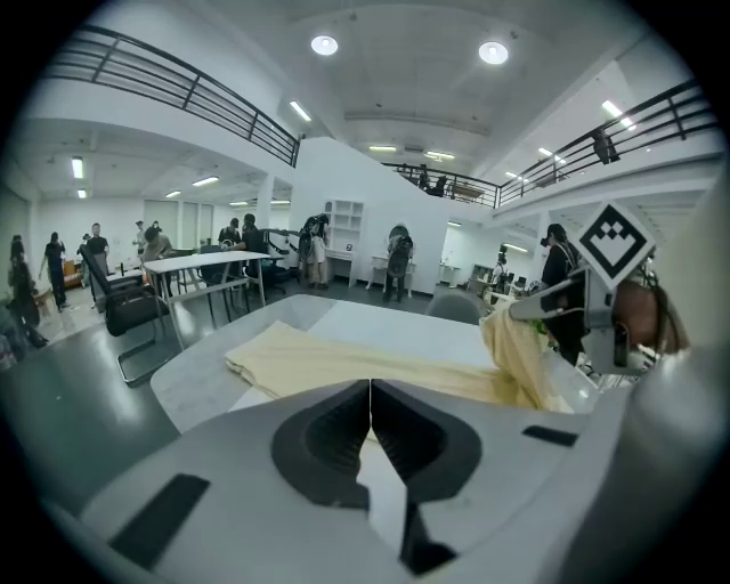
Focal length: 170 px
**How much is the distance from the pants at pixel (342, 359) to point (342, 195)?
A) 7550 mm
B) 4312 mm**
B) 4312 mm

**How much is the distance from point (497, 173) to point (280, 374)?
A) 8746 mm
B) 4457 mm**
A) 8746 mm

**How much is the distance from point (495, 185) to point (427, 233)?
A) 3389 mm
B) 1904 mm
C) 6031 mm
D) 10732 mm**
A) 3389 mm

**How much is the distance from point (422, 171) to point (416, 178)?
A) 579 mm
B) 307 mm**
A) 579 mm

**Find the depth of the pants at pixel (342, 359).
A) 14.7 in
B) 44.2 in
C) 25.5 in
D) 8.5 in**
A) 14.7 in

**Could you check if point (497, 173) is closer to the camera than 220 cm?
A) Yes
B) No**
B) No

